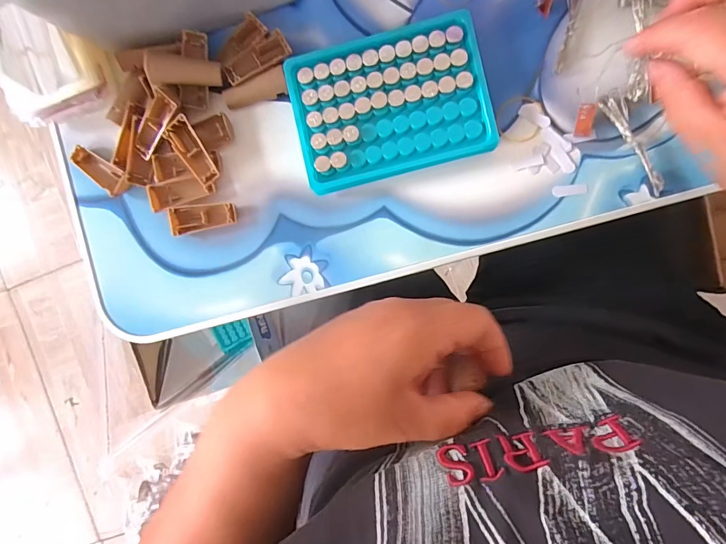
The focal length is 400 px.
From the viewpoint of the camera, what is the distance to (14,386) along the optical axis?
0.94 metres

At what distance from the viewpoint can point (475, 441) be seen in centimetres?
19.3

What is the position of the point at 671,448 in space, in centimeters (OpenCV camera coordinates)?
(12.5, 7.1, 16.1)

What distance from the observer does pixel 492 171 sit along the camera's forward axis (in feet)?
0.93

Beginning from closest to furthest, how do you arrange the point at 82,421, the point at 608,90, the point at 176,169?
the point at 608,90, the point at 176,169, the point at 82,421

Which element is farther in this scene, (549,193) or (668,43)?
(549,193)

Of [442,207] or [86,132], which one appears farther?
[86,132]

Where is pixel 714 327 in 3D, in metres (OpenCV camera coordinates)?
(0.279, 0.044, 0.317)

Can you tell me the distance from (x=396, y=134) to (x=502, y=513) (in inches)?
9.00

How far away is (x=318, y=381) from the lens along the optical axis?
182 millimetres

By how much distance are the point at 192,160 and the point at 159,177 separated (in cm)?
3.1

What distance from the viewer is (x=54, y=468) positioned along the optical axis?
102.9 centimetres

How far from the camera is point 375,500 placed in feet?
0.60

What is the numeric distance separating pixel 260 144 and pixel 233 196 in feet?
0.15

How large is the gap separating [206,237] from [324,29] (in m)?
0.18

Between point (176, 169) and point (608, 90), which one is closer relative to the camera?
point (608, 90)

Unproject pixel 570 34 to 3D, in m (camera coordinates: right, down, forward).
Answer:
(0.143, -0.164, 0.275)

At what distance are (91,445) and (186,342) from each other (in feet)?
1.33

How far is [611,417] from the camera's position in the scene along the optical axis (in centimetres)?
18.7

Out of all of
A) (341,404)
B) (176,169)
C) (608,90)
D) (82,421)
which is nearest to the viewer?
(341,404)

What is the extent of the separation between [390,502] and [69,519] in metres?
1.44

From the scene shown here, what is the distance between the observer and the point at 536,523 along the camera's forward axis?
0.507 feet

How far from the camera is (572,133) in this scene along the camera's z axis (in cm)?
27.8
